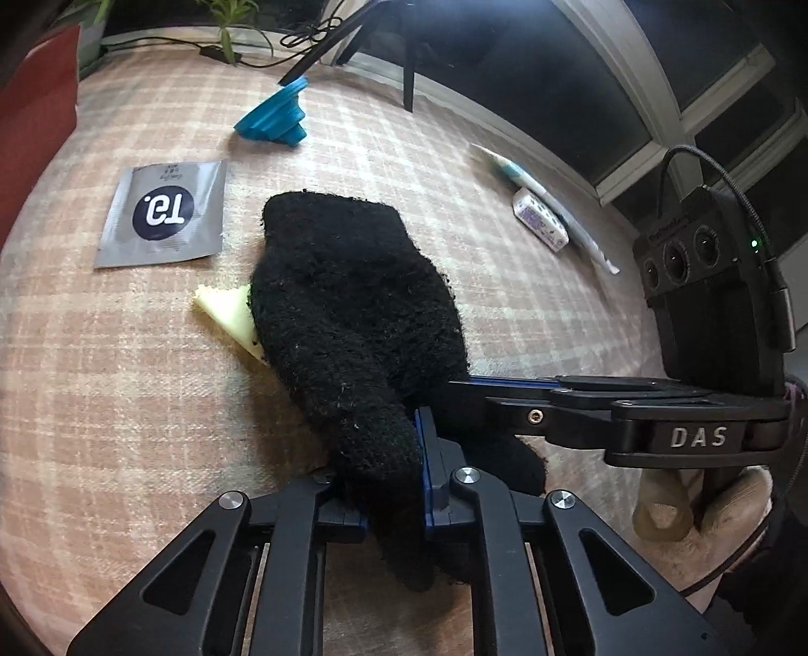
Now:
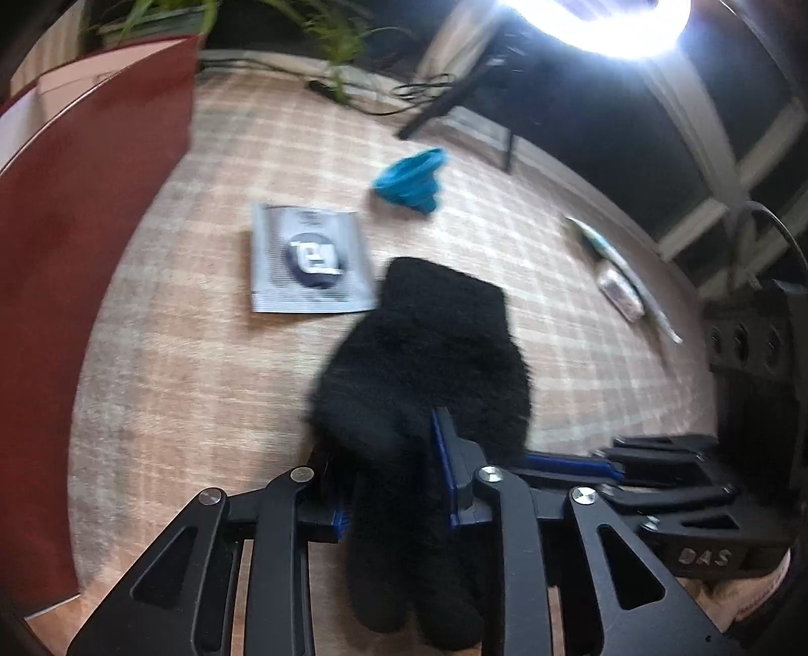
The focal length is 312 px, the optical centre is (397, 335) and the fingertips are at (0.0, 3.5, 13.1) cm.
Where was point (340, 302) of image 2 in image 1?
[177, 250]
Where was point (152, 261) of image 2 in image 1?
[27, 233]
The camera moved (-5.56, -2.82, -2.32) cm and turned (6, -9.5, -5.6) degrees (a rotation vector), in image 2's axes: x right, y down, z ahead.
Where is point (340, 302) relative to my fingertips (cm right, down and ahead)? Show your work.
In image 1: (177, 250)
Lens distortion: too large to triangulate
Estimated depth ≈ 16.8 cm
Right of the camera = (x − centre x) × depth / focal length = (340 − 397) × 16.8 / 312 = -3.1 cm
Down from the camera = (y − centre y) × depth / focal length = (302 − 335) × 16.8 / 312 = -1.8 cm
From the fingertips = (right, down, depth) − fingertips = (-3.1, -1.8, 16.8) − (0.0, 3.5, 13.1) = (-3.1, -5.3, 3.7) cm
Between the fingers? no
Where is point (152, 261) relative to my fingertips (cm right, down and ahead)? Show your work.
In image 1: (27, 233)
Lens distortion: too large to triangulate
Estimated depth ≈ 13.3 cm
Right of the camera ≈ -14.0 cm
Down from the camera ≈ -4.2 cm
From the fingertips = (right, down, depth) − fingertips = (-14.0, -4.2, 13.3) − (0.0, 3.5, 13.1) = (-14.0, -7.7, 0.2) cm
Between the fingers? no
